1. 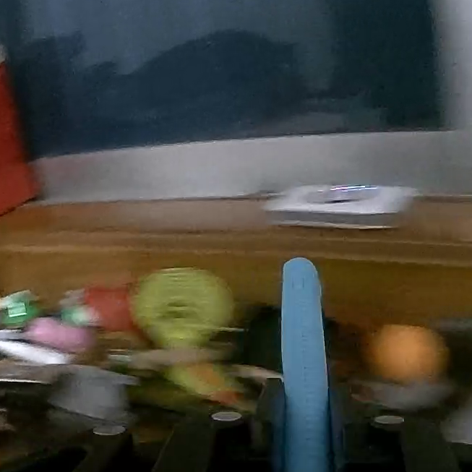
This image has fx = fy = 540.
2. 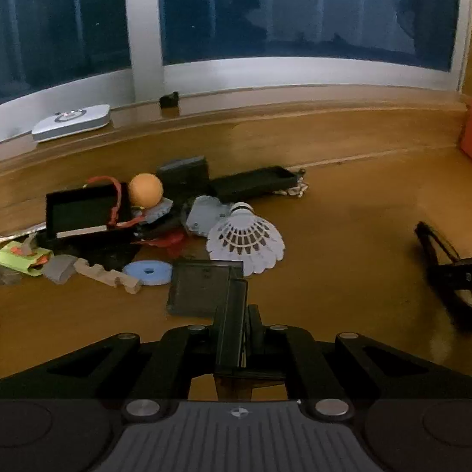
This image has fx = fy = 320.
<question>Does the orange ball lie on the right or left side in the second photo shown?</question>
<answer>left</answer>
